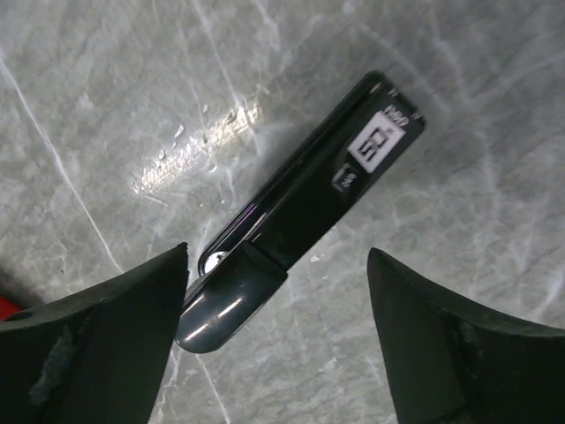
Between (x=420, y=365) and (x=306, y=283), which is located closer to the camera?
(x=420, y=365)

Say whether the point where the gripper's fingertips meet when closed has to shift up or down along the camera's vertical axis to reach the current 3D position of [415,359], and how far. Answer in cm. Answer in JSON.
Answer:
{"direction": "down", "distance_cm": 1.9}

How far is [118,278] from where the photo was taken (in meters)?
0.104

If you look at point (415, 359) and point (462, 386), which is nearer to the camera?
point (462, 386)

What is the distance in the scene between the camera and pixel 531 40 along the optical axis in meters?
0.142

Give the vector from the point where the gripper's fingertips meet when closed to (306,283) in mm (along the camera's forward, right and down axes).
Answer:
(61, 16, 26)

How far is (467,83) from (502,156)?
0.040 m

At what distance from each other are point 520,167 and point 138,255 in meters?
0.219

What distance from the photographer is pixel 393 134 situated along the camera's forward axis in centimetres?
13.2

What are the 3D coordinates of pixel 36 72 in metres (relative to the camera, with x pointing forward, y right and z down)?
(0.178, -0.131, -0.071)

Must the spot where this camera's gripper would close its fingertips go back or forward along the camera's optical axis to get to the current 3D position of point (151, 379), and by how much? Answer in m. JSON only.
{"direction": "back", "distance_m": 0.043}

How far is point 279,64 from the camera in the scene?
16.0 cm

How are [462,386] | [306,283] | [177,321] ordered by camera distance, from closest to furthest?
[462,386] → [177,321] → [306,283]

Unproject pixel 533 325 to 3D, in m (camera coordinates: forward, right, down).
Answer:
(0.072, 0.051, 0.024)

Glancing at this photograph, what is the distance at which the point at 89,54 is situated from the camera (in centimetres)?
17.0

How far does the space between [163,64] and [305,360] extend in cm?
20.1

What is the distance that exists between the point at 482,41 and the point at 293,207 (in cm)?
10.6

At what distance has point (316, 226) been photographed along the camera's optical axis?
14.2 cm

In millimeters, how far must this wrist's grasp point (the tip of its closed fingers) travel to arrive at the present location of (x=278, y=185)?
29

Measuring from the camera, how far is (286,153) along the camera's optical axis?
177 millimetres

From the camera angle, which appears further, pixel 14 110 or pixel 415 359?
pixel 14 110

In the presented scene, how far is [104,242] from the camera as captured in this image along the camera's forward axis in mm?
219

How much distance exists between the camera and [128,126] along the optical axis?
183 millimetres

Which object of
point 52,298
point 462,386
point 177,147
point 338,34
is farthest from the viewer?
point 52,298

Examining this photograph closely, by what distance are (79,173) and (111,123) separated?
41 millimetres

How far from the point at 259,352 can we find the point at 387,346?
14.9 centimetres

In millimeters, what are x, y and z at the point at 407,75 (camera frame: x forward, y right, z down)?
(154, 53, -60)
